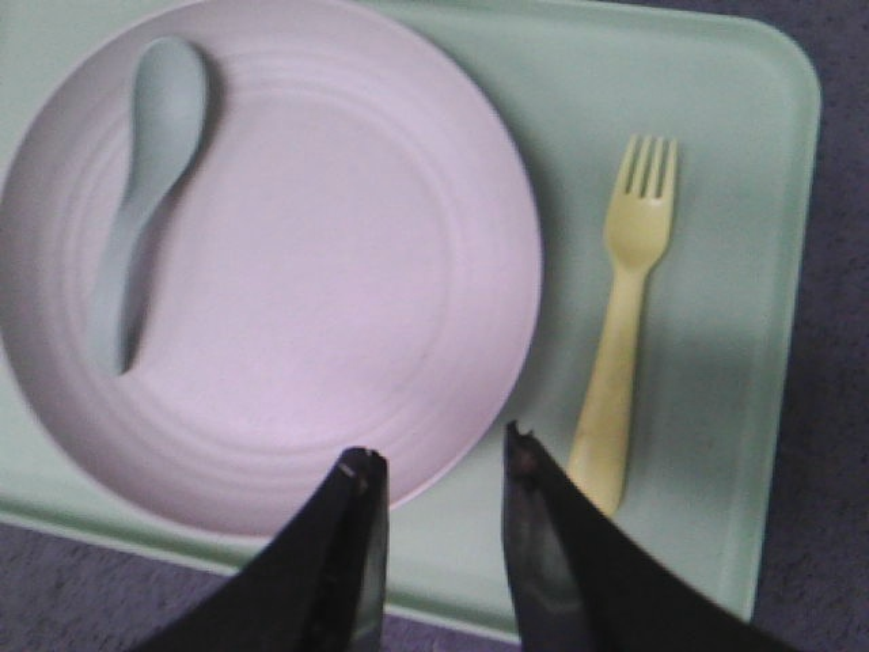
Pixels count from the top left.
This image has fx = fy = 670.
Q: Which half of the picture would contain the grey-green spoon located at (143, 178), right or left, after a flip that keeps the left and right edges where they are?
A: Left.
Q: Moving the tray located at (706, 163) which way, left or right, would make it less off-centre in the picture?
A: Left.
Q: To slide the tray located at (706, 163) to the nearest side edge of the photo, which way should it move, right or left?
A: Right.
